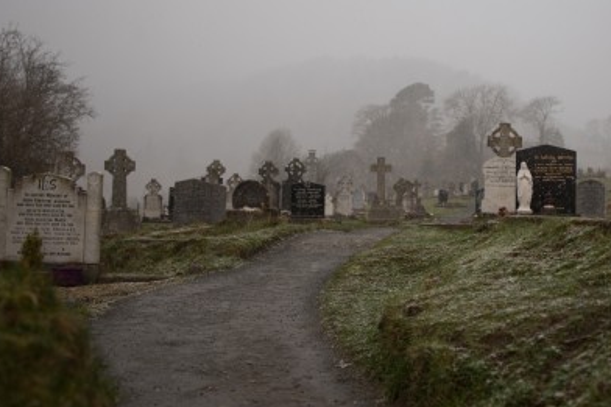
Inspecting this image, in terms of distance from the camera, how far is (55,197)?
16.4m

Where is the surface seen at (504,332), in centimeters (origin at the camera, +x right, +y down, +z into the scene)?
(201, 132, 628)

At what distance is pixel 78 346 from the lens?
14.7 ft

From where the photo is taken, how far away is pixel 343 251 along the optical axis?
18.8 m

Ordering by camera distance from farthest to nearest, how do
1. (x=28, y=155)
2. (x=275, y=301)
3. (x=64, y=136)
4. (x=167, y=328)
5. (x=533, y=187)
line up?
(x=64, y=136)
(x=28, y=155)
(x=533, y=187)
(x=275, y=301)
(x=167, y=328)

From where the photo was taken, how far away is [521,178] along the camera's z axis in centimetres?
1815

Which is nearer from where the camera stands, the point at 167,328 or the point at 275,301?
the point at 167,328

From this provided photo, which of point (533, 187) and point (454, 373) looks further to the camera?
point (533, 187)

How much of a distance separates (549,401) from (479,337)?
1.62 meters

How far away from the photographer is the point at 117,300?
12742 millimetres

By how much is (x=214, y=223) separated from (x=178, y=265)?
8.43 meters

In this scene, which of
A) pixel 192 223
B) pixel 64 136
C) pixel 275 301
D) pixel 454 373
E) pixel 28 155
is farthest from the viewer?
pixel 64 136

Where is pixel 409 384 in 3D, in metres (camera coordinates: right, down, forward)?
(1.11, 1.90, 6.70)

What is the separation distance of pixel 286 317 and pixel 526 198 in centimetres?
989

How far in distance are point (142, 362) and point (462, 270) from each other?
5092mm

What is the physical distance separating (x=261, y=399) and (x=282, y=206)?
2365cm

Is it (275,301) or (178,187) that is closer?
(275,301)

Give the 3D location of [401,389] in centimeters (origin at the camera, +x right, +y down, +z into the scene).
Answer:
(104, 197, 679)

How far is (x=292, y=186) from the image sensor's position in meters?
27.8

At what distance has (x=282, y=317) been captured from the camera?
11.2 meters

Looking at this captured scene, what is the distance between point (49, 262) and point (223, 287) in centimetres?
460

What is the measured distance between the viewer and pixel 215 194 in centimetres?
2627

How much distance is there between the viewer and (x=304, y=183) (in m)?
26.9
